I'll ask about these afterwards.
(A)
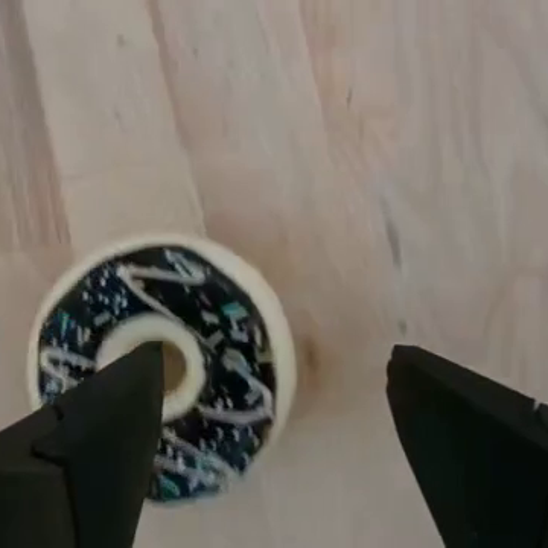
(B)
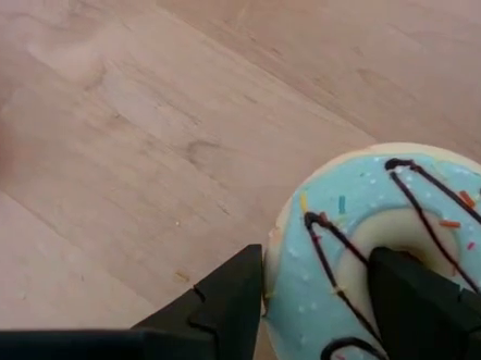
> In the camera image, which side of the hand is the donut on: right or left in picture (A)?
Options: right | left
left
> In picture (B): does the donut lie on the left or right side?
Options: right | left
right
